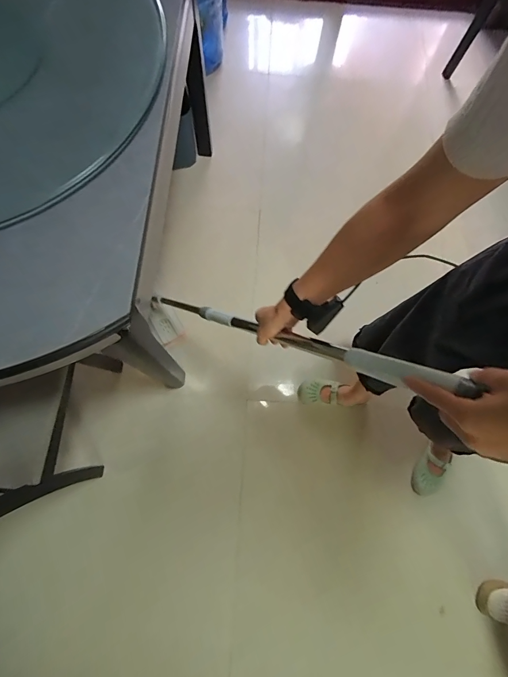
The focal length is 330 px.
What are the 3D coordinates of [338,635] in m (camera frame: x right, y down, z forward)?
(0.264, 0.926, 1.036)

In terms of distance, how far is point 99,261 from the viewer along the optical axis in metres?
0.583

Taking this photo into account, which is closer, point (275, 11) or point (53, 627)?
point (53, 627)

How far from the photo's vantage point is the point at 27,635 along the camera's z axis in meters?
1.102

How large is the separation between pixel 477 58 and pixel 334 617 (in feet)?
7.766

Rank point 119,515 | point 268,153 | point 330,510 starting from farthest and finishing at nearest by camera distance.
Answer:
1. point 268,153
2. point 119,515
3. point 330,510

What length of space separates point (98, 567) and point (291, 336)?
1.297m

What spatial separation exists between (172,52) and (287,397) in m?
1.281

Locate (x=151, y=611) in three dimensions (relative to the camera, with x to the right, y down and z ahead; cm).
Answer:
(-37.3, 99.4, 120.9)

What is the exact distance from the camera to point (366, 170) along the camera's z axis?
1698 millimetres

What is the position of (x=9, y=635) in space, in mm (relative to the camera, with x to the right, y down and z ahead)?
(-801, 975, 1090)

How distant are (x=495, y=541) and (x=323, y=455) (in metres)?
0.627

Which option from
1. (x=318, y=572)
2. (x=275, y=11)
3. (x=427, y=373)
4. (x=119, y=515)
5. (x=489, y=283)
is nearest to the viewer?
(x=427, y=373)

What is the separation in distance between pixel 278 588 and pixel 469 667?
25.12 inches

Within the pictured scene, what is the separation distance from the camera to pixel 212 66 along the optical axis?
1576 millimetres

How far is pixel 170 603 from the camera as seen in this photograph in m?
1.222

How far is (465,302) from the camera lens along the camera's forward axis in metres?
0.495

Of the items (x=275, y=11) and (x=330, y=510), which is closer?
(x=330, y=510)

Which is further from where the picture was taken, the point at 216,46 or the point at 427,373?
the point at 216,46

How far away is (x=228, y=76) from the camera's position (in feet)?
4.847

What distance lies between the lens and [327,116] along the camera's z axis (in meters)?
1.729

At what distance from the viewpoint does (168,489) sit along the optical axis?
4.783 feet

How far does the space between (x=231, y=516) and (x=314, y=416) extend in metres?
0.544
